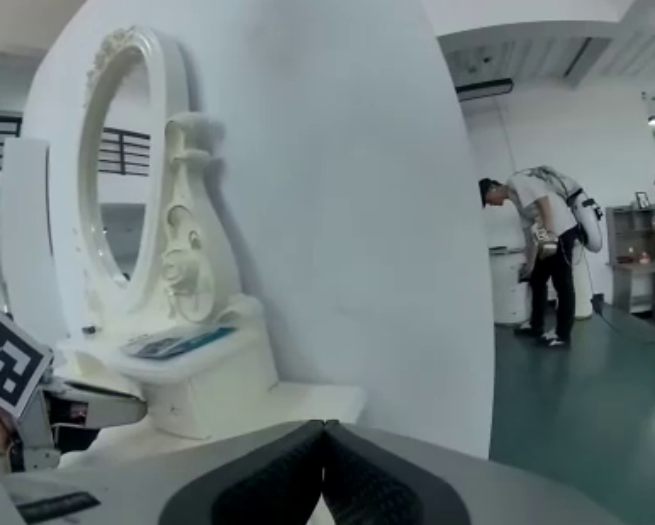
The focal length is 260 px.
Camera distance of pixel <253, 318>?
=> The depth at pixel <253, 318> is 0.323 m.
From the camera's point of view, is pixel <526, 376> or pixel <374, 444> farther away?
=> Between pixel <374, 444> and pixel <526, 376>, the greater distance from the camera belongs to pixel <526, 376>.
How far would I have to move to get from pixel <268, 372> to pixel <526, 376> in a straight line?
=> Going straight from pixel <268, 372> to pixel <526, 376> covers 2.085 m.
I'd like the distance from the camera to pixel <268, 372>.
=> Looking through the camera, pixel <268, 372> is about 0.327 m away.
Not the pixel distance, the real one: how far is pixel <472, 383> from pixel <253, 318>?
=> Pixel <472, 383> and pixel <253, 318> sit about 0.281 m from each other.
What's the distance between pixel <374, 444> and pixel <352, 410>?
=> The distance separating pixel <374, 444> and pixel <352, 410> is roughly 0.208 m.
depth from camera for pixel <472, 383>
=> The depth of pixel <472, 383> is 0.249 m.
